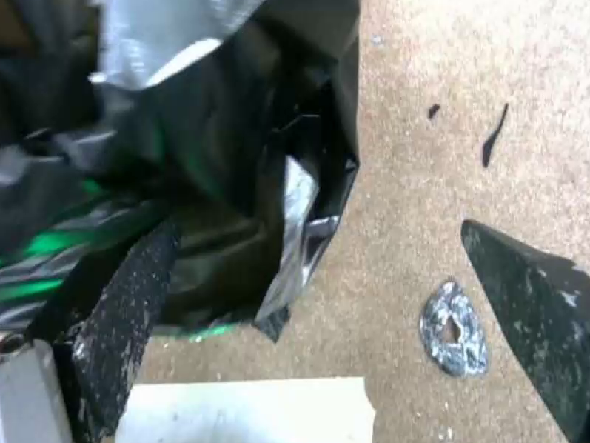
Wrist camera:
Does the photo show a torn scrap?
Yes.
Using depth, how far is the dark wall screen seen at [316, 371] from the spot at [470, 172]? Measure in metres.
Dark wall screen not visible.
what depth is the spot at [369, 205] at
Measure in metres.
0.38
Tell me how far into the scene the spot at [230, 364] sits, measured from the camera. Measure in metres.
0.39
